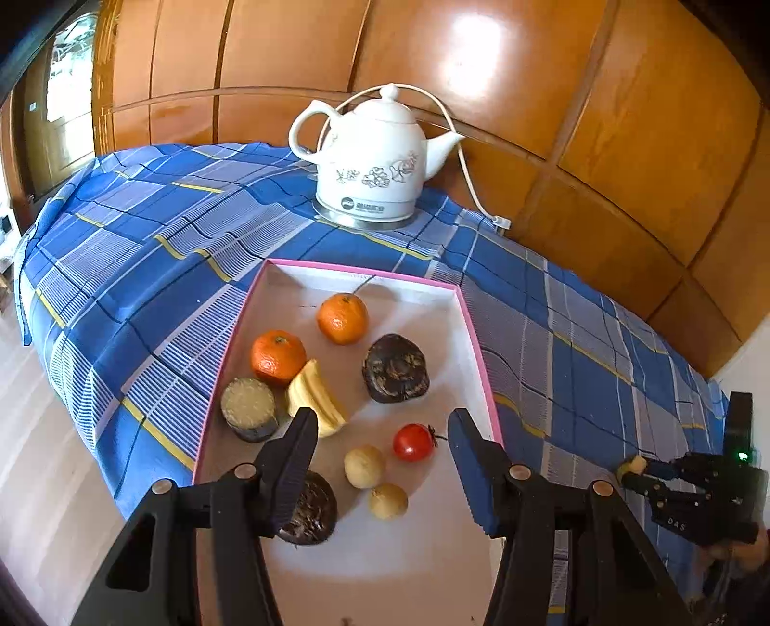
If a robot sorting these two by position mixed up its rule and ordered them left-to-right instead of right-to-left, which comes first, the cherry tomato at pixel (413, 442) or the wooden wall panels at pixel (601, 144)? Answer: the cherry tomato
If your gaze crosses the photo side to side and lands on the cherry tomato at pixel (413, 442) later than the wooden wall panels at pixel (601, 144), which edge is it heading toward, left or right? Answer: left
In standard image coordinates, where y grows downward, which of the dark fruit at pixel (395, 368) or the white electric kettle at pixel (378, 166) has the larger y value? Answer: the dark fruit
If a waterline drawn on the image rose steadily from its bottom edge, which of the dark fruit at pixel (395, 368) or the wooden wall panels at pixel (601, 144) would it reach first? Answer: the dark fruit
Which would a tape measure from the camera show a smaller reading for, the cherry tomato at pixel (413, 442) or the wooden wall panels at pixel (601, 144)? Answer: the cherry tomato
